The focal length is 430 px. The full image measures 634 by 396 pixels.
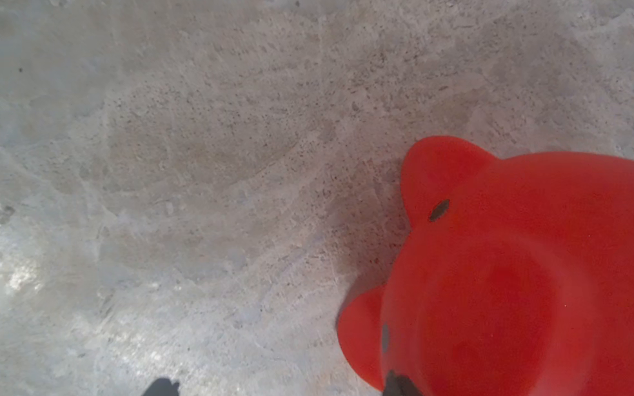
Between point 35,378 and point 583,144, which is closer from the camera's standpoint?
point 35,378

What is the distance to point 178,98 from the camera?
0.401ft

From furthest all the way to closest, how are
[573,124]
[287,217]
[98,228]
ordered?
[573,124], [287,217], [98,228]

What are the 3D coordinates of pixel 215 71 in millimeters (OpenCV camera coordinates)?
(-31, -35, 124)

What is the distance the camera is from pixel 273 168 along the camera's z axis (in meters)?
0.138

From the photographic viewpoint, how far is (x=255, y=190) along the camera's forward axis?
13.7 centimetres

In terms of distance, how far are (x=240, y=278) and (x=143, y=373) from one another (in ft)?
0.131

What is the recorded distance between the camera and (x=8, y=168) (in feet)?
0.364

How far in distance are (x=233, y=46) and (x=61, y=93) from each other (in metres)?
0.049

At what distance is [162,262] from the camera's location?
0.132 meters

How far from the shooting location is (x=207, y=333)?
0.142 metres

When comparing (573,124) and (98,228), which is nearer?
(98,228)

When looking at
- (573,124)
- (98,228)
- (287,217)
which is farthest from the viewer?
(573,124)

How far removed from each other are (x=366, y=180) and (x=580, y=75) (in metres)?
0.098

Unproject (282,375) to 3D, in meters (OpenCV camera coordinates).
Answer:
(-0.013, 0.056, 0.155)

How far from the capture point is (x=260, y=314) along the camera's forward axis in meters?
0.147

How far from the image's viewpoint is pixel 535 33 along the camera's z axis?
162mm

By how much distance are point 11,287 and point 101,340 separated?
0.029m

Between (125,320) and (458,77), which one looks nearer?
(125,320)

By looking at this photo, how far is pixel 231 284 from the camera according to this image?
0.464ft

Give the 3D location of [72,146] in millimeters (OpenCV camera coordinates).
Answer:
(-69, -14, 115)

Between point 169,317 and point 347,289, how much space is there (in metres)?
0.060

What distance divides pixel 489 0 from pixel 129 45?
122 millimetres
